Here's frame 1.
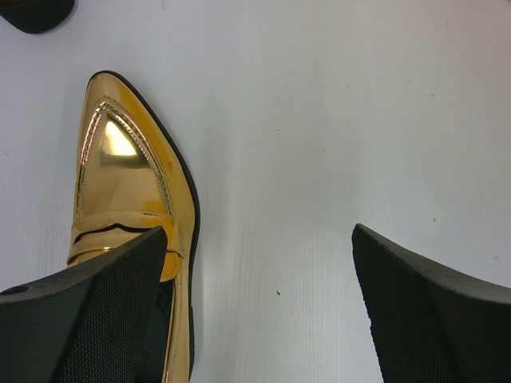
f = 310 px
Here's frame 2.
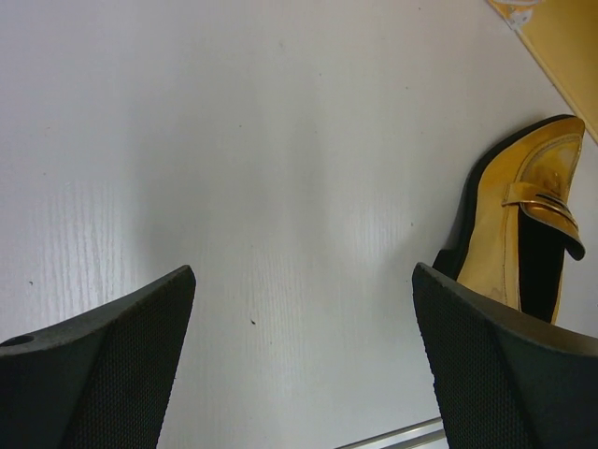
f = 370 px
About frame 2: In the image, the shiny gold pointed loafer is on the right.
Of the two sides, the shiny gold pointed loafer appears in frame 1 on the left.
